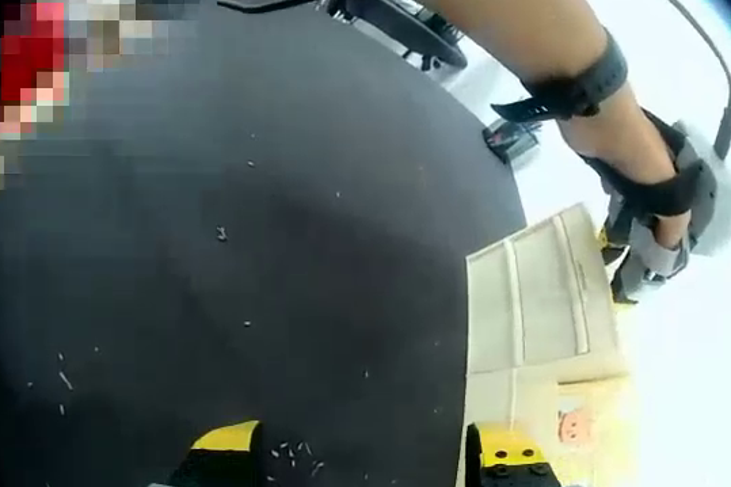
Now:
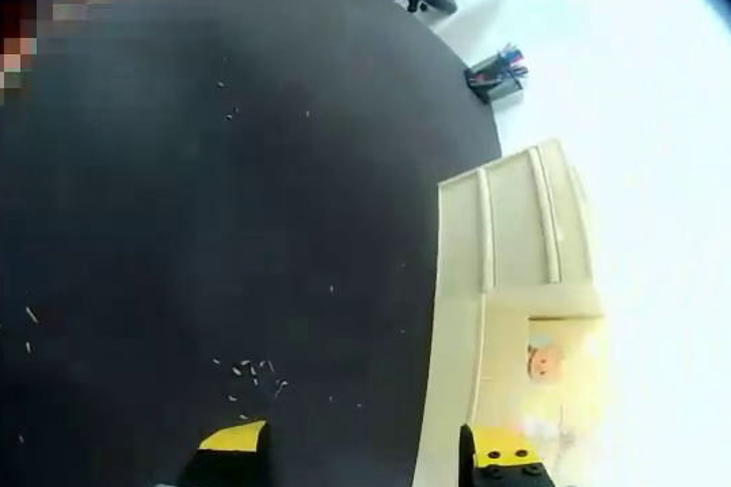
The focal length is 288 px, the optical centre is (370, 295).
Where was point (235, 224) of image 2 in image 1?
[270, 309]
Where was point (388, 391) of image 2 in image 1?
[421, 466]
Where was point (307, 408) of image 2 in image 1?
[341, 486]
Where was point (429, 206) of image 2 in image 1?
[457, 280]
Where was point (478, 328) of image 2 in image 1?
[509, 401]
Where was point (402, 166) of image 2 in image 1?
[429, 241]
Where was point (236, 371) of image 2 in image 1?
[275, 453]
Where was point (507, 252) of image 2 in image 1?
[536, 324]
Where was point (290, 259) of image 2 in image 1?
[326, 344]
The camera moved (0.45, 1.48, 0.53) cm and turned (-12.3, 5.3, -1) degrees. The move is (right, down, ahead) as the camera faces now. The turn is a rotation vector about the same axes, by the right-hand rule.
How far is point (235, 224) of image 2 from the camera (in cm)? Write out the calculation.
Same point in image 1: (270, 309)
Lens distortion: too large to triangulate
Estimated depth ≈ 15.6 cm
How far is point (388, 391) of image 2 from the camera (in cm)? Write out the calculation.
Same point in image 1: (421, 466)
Lens distortion: too large to triangulate
Estimated depth ≈ 21.9 cm
